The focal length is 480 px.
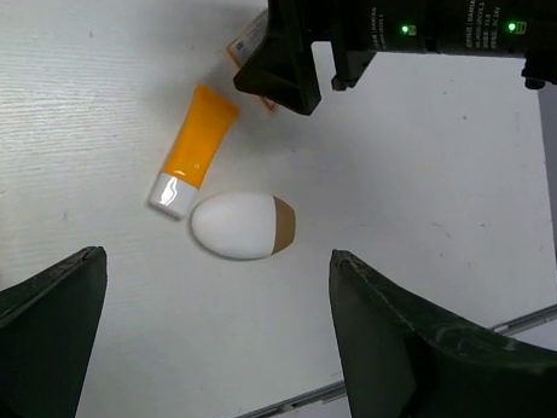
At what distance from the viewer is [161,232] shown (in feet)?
1.319

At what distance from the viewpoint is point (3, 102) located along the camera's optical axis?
339 mm

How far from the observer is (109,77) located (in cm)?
38.1

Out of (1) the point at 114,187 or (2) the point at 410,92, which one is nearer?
(1) the point at 114,187

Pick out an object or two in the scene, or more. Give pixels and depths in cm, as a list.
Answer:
- tube (193, 146): 40.3 cm
- egg (242, 226): 41.9 cm

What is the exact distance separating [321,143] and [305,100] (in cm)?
16.4

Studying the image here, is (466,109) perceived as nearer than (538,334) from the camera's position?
Yes

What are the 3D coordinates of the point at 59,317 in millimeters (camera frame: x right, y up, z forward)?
(-52, -26, 108)

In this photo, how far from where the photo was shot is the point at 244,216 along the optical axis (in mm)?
421

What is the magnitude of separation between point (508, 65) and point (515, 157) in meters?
0.123

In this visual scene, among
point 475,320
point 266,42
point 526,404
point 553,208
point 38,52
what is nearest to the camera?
point 526,404

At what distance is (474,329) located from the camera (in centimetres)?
8.9

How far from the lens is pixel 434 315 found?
0.095 m

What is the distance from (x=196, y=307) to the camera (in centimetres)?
41.8

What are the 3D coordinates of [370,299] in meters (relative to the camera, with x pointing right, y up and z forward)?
(0.020, -0.020, 0.106)

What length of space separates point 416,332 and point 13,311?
7.6cm

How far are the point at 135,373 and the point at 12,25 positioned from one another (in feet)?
0.968

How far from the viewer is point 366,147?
52.6 centimetres
